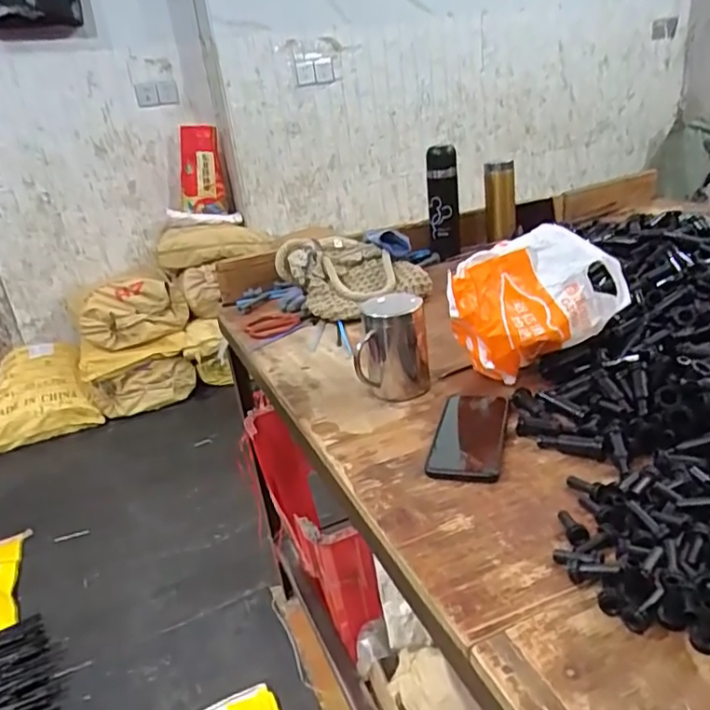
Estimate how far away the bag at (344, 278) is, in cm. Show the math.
Edges: (287, 282), (424, 269)
Actual size ~ 25.3 cm
Size in the image = sqrt((424 - 287)**2 + (282 - 269)**2) = 138 px
Focal length ~ 600 px
Depth = focal length * actual size / size in the image = 600 * 25.3 / 138 = 110.0 cm
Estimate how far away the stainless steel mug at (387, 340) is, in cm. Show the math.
Edges: (393, 292), (393, 402)
Actual size ~ 14.0 cm
Size in the image = 402 - 292 = 110 px
Depth = focal length * actual size / size in the image = 600 * 14.0 / 110 = 76.4 cm
